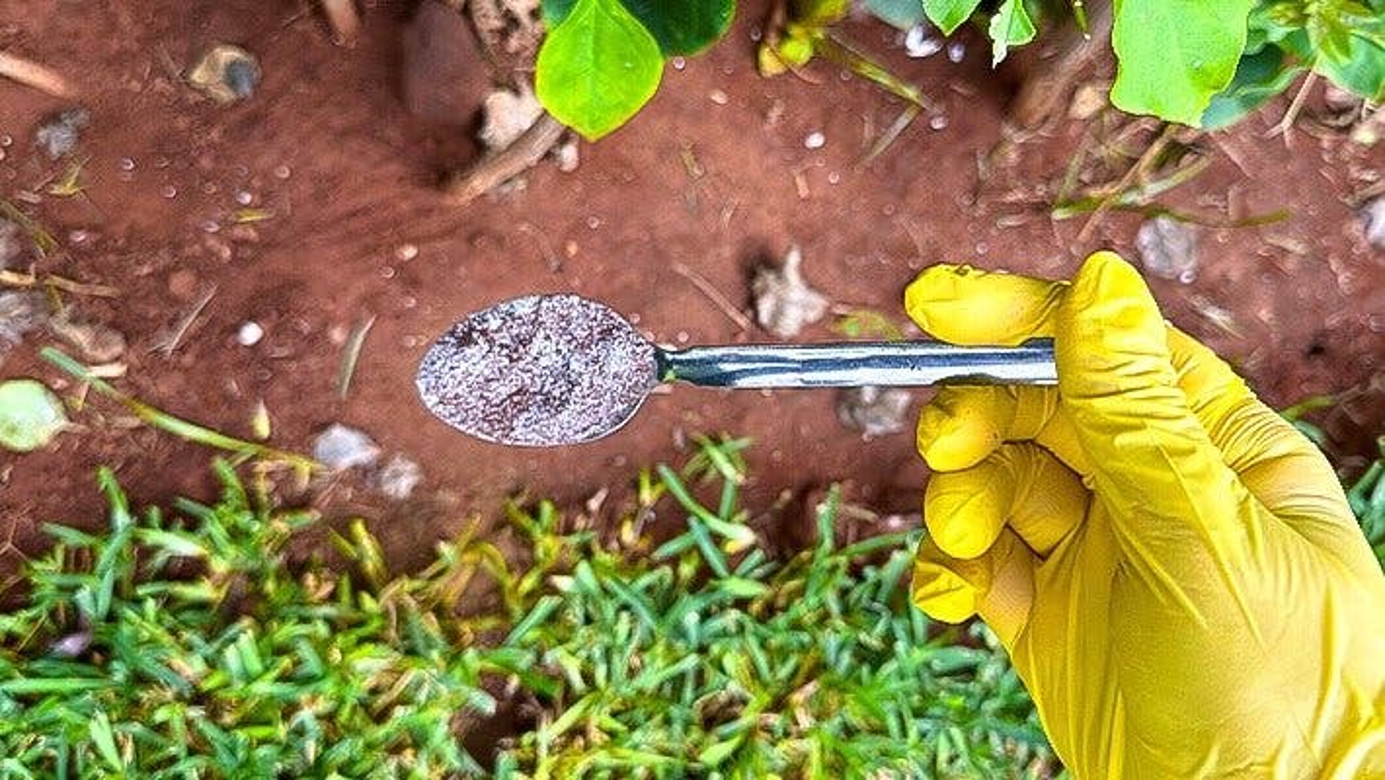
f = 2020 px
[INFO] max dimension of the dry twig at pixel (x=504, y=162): 38 millimeters.
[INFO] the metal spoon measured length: 163 millimeters.
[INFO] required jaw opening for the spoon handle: 9 millimeters.
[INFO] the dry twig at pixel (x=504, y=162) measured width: 8 millimeters.
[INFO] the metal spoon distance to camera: 517 millimeters.
